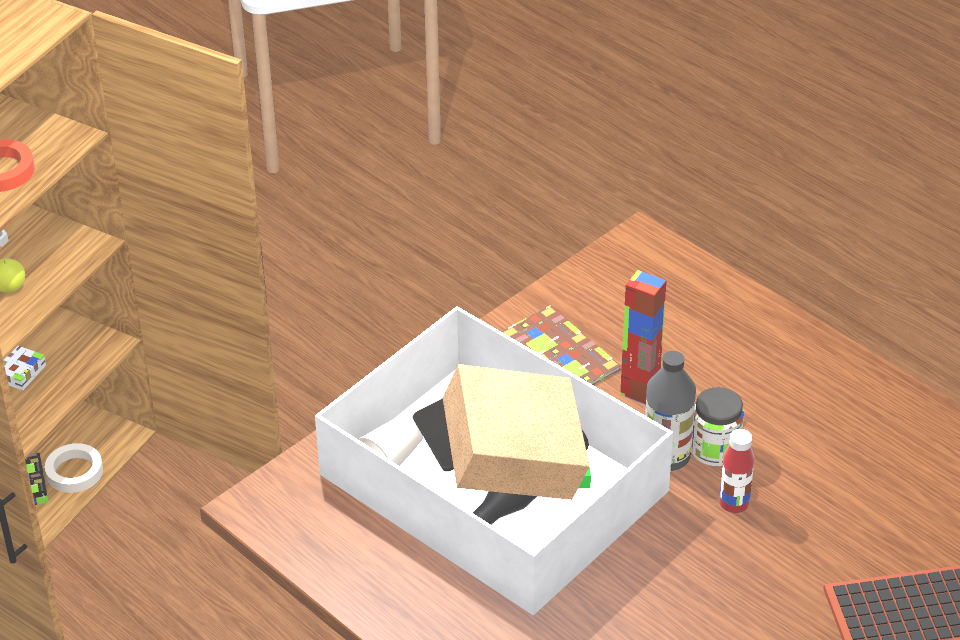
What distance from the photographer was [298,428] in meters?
4.306

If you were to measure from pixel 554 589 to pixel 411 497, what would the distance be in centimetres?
23.3

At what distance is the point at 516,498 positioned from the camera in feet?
9.830

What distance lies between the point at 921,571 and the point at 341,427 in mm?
832

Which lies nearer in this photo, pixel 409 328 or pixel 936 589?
pixel 936 589

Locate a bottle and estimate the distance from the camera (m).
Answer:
(737,472), 2.985 m

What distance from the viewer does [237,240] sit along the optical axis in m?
3.796

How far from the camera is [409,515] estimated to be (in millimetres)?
2990

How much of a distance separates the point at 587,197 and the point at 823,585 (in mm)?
2007

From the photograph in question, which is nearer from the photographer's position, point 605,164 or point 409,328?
point 409,328

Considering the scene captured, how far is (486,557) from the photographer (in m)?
2.910

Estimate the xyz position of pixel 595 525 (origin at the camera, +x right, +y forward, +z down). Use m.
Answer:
(0.157, 2.932, 0.279)

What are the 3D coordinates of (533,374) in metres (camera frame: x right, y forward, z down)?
(0.075, 3.017, 0.076)

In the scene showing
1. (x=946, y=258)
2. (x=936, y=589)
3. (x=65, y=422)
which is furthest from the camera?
(x=946, y=258)

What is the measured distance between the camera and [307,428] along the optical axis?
4306 millimetres

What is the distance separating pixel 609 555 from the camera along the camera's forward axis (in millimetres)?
2985

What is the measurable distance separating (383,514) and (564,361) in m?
0.403

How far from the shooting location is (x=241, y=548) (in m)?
3.021
